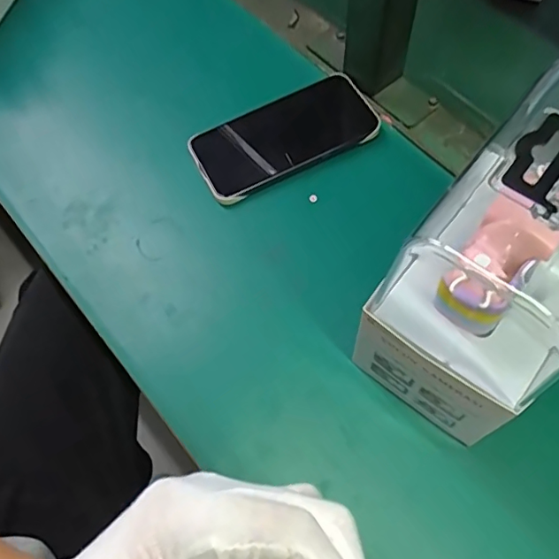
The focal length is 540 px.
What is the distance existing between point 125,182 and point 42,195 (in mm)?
70

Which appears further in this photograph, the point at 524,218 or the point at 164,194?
the point at 164,194

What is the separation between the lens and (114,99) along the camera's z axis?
514 millimetres

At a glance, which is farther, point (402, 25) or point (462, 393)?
point (402, 25)

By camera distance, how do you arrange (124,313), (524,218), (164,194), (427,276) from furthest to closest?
1. (164,194)
2. (124,313)
3. (427,276)
4. (524,218)

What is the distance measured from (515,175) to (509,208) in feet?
0.152

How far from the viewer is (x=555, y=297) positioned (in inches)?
11.06

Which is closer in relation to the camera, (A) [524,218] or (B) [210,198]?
(A) [524,218]

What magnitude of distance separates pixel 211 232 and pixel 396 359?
19.5 cm

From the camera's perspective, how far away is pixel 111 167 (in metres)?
0.470

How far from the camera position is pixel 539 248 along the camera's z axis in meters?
0.268

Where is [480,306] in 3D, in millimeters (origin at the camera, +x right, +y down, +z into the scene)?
(99, 13, 263)

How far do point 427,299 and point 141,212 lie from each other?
256 mm

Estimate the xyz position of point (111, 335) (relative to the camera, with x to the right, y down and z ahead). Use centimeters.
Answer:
(-13.0, 4.4, 41.7)

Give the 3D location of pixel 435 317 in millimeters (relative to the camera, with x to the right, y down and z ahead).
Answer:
(87, 21, 301)

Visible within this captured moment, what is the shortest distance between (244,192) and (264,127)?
6.7 cm

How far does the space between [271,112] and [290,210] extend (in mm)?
94

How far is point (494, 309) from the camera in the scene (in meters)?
0.264

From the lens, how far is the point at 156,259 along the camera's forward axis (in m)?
0.432

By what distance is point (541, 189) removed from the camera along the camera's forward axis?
0.228 meters

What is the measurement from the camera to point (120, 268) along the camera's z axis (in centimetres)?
43.0

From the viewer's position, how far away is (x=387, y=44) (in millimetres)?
435

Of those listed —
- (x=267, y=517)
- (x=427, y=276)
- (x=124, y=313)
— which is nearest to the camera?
(x=267, y=517)
